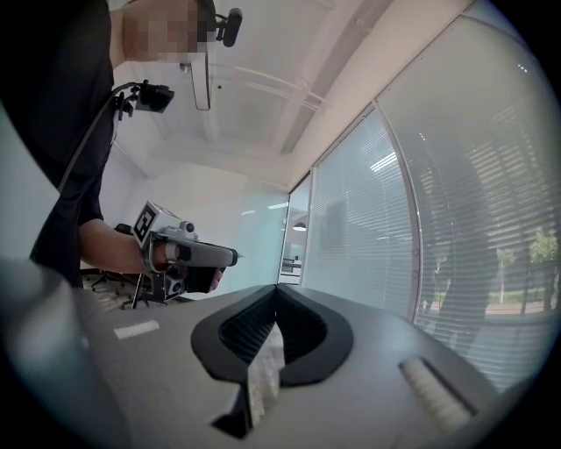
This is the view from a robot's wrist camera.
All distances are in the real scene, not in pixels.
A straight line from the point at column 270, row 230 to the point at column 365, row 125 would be one hundred seventy-four centimetres long.
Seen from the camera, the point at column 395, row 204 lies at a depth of fifty-three centimetres.
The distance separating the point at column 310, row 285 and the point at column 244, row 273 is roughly one hundred six centimetres.
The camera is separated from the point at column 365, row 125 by seventy-six centimetres.
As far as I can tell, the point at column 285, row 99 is one hundred fifty-five centimetres from the camera.
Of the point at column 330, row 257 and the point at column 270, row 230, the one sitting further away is the point at column 270, row 230.
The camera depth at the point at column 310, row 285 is one hundred ten centimetres.
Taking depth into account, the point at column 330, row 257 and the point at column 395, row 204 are fifty-eight centimetres apart.
